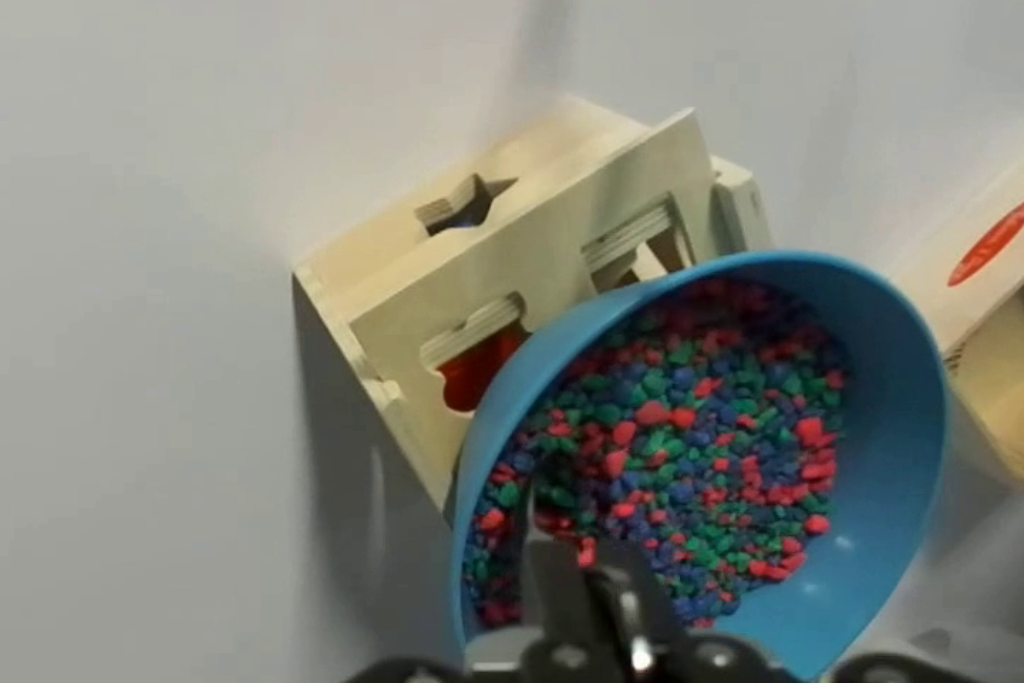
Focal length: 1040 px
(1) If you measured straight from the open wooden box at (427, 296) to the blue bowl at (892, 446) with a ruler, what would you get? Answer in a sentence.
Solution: Between the open wooden box at (427, 296) and the blue bowl at (892, 446), the distance is 16 centimetres.
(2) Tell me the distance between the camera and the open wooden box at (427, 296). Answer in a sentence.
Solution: Relative to the camera, the open wooden box at (427, 296) sits at a depth of 33 centimetres.
